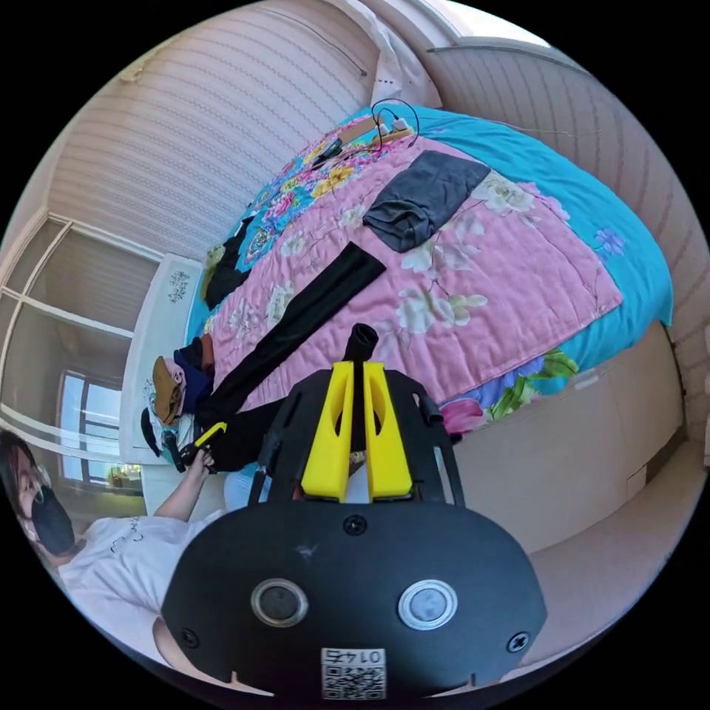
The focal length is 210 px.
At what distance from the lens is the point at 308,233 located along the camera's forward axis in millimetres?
701

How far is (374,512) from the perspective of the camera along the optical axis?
0.046 metres

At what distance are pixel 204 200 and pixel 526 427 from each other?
289.8 centimetres

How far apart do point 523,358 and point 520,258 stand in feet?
0.645

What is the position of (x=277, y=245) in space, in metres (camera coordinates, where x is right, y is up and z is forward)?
(-0.373, 0.544, 0.850)

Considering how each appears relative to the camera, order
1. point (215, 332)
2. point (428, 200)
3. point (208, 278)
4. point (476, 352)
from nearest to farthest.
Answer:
1. point (476, 352)
2. point (428, 200)
3. point (215, 332)
4. point (208, 278)

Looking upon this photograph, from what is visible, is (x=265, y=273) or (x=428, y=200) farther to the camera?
(x=265, y=273)

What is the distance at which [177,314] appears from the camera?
151.2 cm

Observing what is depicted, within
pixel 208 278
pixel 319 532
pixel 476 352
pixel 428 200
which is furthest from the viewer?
pixel 208 278

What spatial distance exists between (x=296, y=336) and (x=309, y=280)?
0.675 ft

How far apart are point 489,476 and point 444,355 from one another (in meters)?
0.769

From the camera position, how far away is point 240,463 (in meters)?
0.742

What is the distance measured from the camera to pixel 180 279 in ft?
5.267

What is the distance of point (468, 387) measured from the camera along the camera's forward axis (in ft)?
1.096

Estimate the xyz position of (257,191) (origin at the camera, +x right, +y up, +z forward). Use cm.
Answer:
(-93.7, 160.1, 144.0)

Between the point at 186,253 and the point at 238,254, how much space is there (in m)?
1.300

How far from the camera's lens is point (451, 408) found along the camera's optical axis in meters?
0.356

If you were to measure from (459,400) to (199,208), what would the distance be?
2522 millimetres

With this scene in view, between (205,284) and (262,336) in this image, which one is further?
(205,284)

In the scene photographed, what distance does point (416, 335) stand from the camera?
403mm

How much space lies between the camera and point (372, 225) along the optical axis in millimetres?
528

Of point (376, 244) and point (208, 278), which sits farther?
point (208, 278)

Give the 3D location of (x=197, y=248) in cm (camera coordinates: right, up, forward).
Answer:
(-179.3, 125.3, 171.7)
